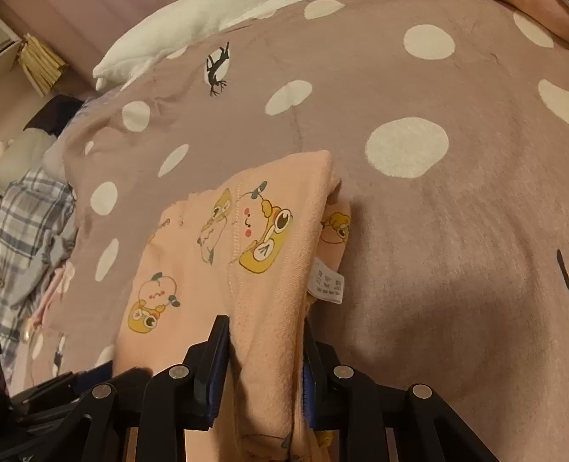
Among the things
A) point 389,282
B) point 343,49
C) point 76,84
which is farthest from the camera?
point 76,84

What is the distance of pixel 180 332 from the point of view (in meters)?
0.14

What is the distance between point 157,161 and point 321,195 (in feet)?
1.30

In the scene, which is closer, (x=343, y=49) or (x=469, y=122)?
(x=469, y=122)

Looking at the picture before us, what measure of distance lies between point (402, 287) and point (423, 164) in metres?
0.09

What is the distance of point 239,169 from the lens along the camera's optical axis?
0.27 m

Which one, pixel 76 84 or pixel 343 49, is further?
pixel 76 84

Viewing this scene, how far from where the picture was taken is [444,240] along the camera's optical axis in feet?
0.41

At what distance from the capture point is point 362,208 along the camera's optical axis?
16.4 centimetres

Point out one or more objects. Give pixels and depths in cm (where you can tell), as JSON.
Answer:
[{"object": "white goose plush", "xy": [224, 10]}, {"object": "white care label", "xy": [326, 283], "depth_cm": 11.8}]

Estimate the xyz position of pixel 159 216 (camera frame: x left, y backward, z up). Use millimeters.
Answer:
(154, -300, 20)

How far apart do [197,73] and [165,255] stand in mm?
375

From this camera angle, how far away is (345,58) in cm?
27.8

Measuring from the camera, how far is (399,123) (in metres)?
0.19

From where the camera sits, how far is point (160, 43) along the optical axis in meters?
0.44

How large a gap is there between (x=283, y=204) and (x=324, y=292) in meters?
0.04

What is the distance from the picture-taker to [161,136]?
0.43m

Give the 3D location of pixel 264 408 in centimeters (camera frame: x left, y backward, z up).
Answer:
(0.6, -7.5, -6.0)
